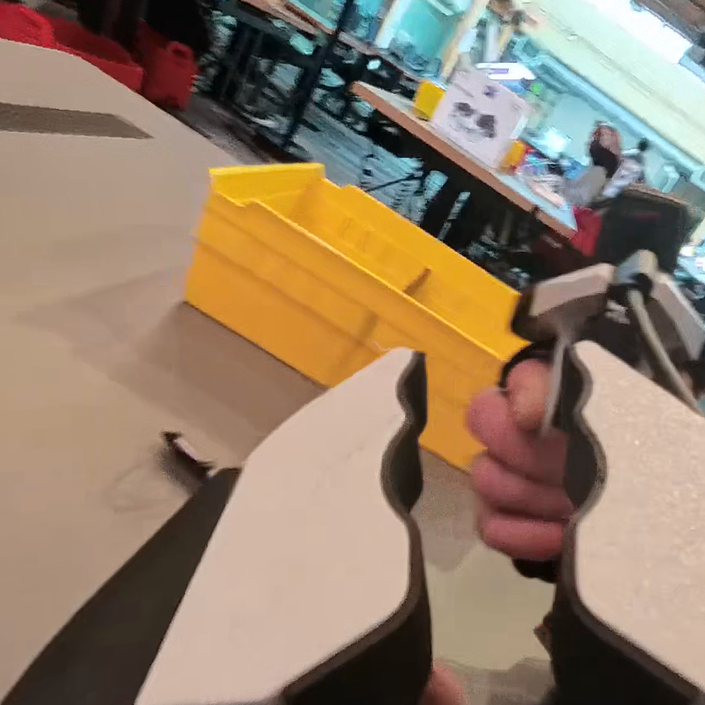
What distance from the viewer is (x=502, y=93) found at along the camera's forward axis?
76.99 inches

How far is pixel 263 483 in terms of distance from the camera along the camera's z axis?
0.307ft

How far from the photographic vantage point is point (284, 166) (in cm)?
58.3

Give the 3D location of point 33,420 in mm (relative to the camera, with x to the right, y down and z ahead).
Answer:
(-147, 37, 349)

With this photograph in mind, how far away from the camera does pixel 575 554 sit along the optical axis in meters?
0.07

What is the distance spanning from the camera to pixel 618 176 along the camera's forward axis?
384.4cm

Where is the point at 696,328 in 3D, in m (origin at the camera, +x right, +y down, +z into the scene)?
(0.122, -0.008, 0.200)

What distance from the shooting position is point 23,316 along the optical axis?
419 millimetres

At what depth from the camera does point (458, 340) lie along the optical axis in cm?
44.4

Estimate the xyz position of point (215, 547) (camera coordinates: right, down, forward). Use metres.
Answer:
(-0.016, 0.025, 0.084)

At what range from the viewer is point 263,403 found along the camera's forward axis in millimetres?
450

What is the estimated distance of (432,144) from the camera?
1.84 meters
